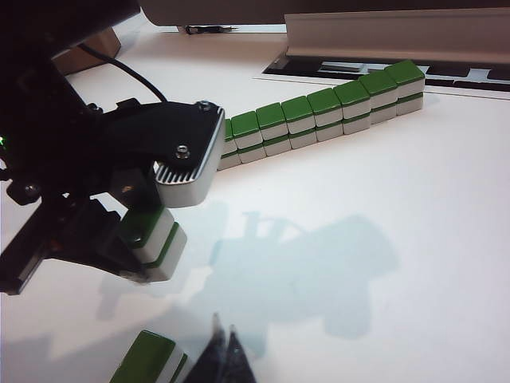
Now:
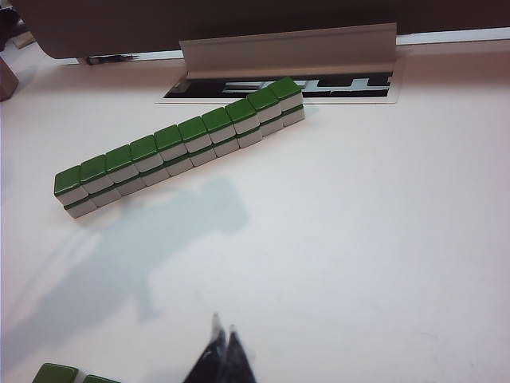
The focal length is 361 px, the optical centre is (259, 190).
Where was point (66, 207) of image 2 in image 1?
hidden
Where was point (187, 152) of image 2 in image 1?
[288, 132]
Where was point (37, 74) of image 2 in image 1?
[138, 40]
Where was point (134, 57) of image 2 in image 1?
[233, 28]
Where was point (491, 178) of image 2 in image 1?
out of view
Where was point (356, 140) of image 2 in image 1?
[486, 139]
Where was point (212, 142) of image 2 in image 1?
[315, 125]
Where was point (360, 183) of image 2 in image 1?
[490, 190]
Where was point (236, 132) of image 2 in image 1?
[343, 117]
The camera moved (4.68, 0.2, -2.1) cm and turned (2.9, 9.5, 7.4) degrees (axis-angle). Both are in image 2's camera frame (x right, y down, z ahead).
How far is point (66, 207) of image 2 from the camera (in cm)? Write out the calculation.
In image 1: hidden, so can't triangulate
Estimated depth ~ 44.9 cm
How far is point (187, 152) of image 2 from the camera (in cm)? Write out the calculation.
In image 1: (288, 132)
Lens distortion: small
Corrected for the turn = (288, 132) rotated by (-2.9, -9.5, -7.4) degrees = (222, 151)
Disparity in x = 222 - 187 = 35 px
Pixels from centre = 222 - 259 = -37 px
Depth = (focal length * move right - pixels from centre * move ahead) / disparity = (361 * 4.68 - (-37) * (-2.1)) / 35 = (1689.48 - 77.7) / 35 = 1611.78 / 35 = 46.1 cm
